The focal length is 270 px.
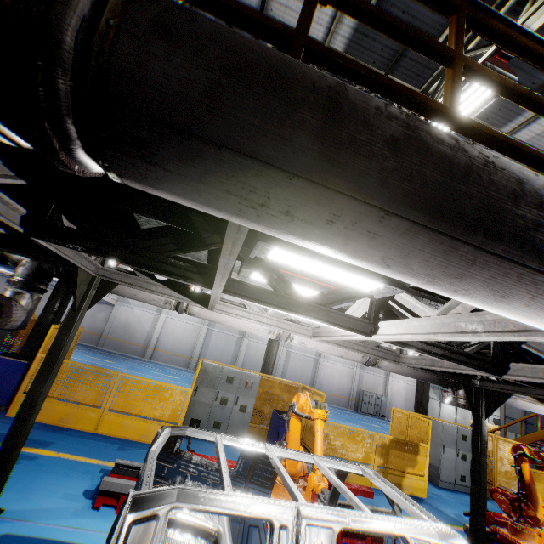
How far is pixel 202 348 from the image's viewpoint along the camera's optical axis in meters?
25.0

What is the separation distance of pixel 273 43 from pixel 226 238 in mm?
1076

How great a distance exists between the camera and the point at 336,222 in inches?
29.5

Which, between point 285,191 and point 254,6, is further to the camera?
point 254,6

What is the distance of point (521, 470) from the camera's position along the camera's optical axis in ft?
20.9

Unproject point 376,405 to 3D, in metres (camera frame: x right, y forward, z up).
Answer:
(10.40, 27.16, -13.37)

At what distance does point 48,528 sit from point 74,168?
5.34 m

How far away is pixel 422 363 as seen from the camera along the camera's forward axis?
16.6ft

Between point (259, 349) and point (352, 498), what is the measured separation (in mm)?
24413

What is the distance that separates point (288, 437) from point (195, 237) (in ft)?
13.8

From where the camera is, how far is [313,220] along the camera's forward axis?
75 centimetres

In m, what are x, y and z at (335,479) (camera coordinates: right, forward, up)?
(0.67, 2.89, -2.21)

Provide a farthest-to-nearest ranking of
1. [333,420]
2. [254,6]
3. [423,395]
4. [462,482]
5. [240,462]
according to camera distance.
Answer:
[333,420] → [423,395] → [462,482] → [254,6] → [240,462]

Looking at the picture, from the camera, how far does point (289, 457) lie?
3338 millimetres

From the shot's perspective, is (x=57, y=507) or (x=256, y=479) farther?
(x=57, y=507)

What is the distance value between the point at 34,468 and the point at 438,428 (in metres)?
12.7

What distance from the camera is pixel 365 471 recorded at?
3434 millimetres

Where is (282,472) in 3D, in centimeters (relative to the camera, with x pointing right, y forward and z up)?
(11, 272, -200)

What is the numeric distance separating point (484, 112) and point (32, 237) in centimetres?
863

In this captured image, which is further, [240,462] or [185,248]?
[240,462]

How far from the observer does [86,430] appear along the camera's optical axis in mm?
6875

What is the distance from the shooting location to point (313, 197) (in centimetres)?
71

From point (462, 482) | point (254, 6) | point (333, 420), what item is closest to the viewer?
point (254, 6)
